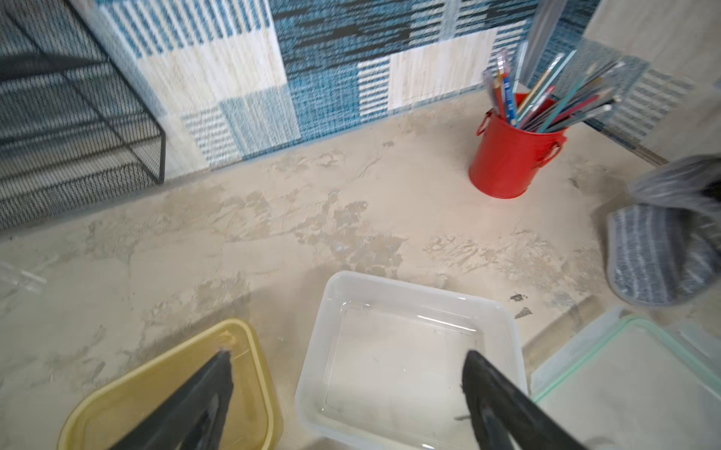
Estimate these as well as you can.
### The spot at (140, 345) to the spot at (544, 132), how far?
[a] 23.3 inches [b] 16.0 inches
a

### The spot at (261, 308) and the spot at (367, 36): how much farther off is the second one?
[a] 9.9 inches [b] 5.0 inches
b

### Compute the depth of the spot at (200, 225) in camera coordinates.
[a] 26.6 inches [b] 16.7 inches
b

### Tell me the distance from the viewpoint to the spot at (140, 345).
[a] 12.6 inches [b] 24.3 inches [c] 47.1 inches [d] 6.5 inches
a

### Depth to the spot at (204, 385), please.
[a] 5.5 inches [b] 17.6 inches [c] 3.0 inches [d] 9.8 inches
c

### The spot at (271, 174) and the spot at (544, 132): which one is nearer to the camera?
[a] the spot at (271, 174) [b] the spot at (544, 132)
b

